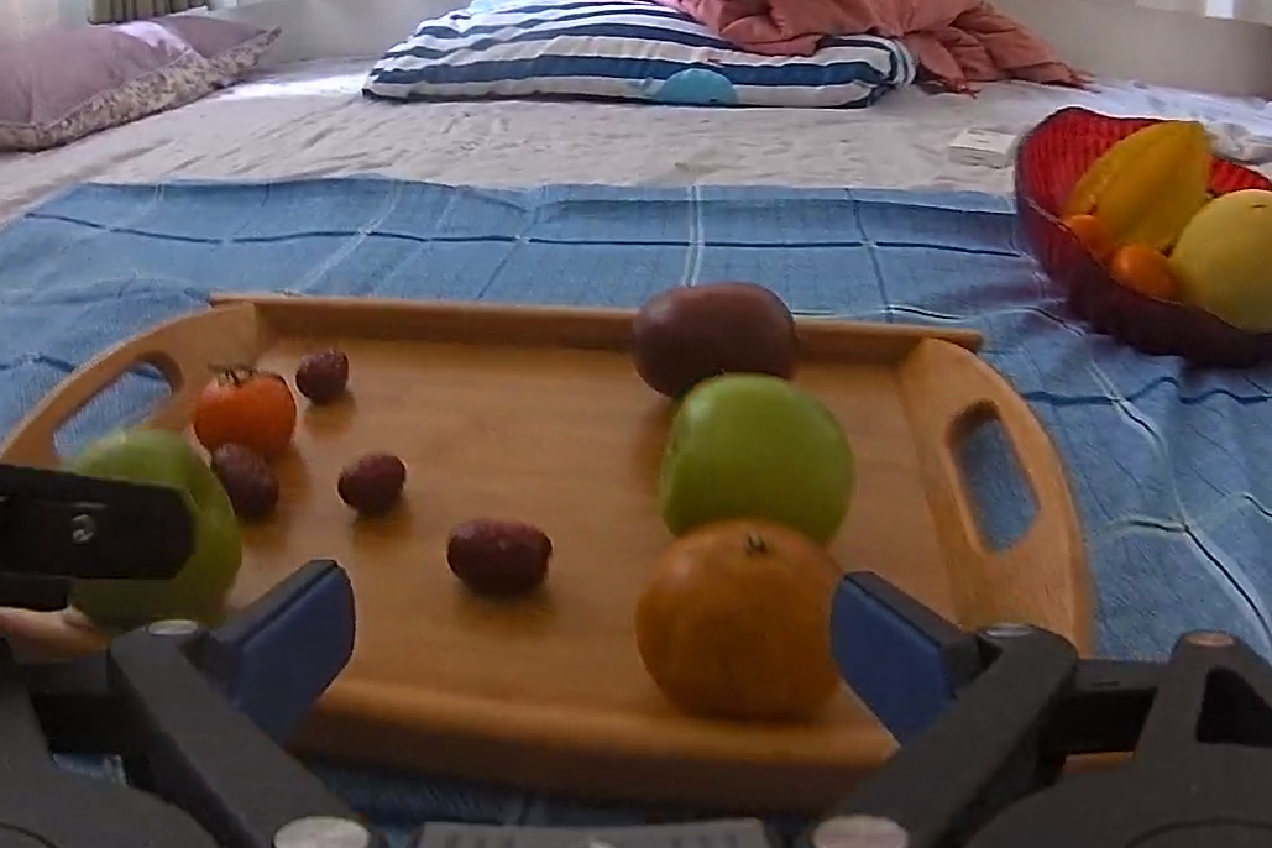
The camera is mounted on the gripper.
Is the dark purple fruit at 498,556 narrow enough for a parallel gripper with a 2 centimetres stroke?
[A] Yes [B] No
Answer: B
Ignoring left and right, is the wooden tray at 513,411 up or down from the dark purple fruit at 498,556 in the picture?
[A] up [B] down
Answer: A
